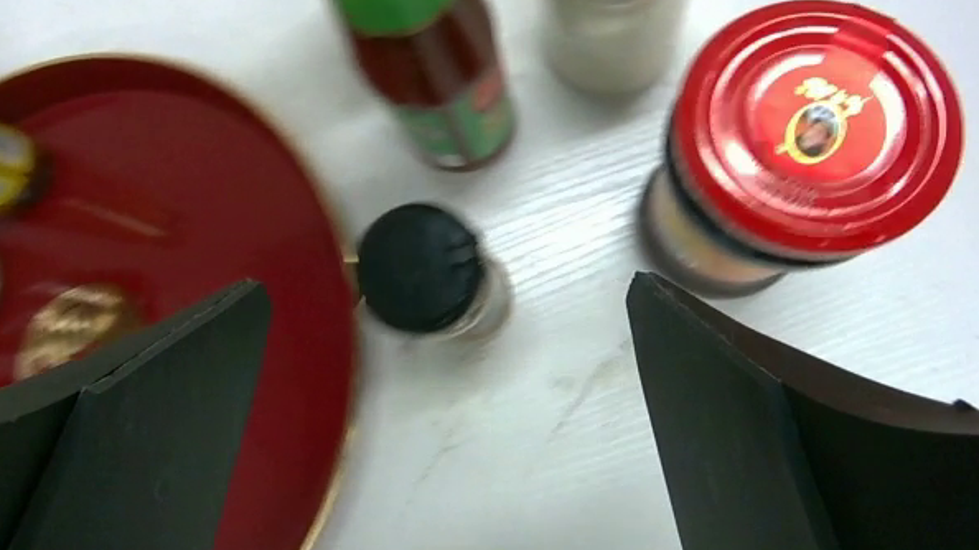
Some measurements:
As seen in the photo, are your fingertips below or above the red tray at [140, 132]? below
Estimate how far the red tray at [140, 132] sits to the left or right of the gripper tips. 16.7 centimetres left
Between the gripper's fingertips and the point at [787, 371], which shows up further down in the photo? the point at [787, 371]
